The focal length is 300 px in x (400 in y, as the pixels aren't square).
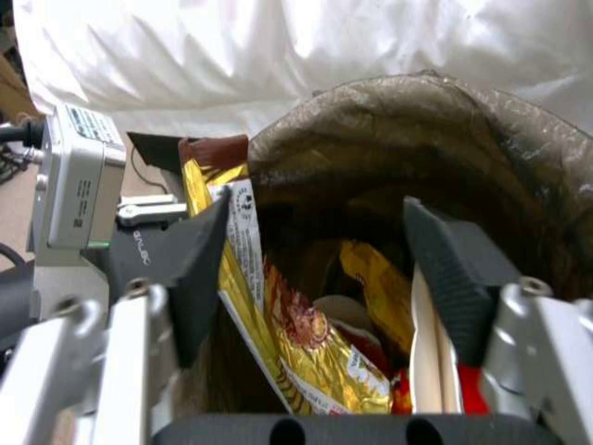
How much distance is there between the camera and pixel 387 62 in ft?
0.761

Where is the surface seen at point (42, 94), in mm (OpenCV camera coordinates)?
(-476, -176, 561)

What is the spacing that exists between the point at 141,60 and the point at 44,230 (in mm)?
361

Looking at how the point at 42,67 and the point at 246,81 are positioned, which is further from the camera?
the point at 42,67

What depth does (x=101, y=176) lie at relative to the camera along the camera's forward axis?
0.440ft

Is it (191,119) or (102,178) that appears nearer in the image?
(102,178)

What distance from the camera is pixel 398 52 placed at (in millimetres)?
228

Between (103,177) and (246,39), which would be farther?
(246,39)

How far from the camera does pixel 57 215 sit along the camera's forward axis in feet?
0.423

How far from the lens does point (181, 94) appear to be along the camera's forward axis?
42.8cm

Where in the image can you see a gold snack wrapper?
[309, 346]

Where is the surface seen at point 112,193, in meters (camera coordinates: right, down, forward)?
(-0.087, -0.009, 0.140)

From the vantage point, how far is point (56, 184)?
12.6 cm

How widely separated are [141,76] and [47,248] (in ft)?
1.227

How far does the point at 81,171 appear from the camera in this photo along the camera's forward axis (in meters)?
0.128

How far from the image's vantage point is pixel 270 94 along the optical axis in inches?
14.42
